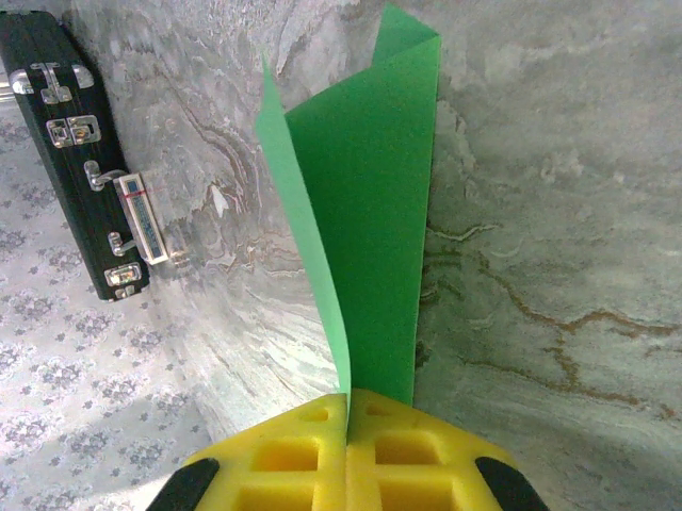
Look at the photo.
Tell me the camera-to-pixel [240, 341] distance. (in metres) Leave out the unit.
0.300
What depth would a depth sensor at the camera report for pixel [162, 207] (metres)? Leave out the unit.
0.367
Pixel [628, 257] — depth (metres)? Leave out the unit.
0.068
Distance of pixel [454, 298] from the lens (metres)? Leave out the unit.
0.105
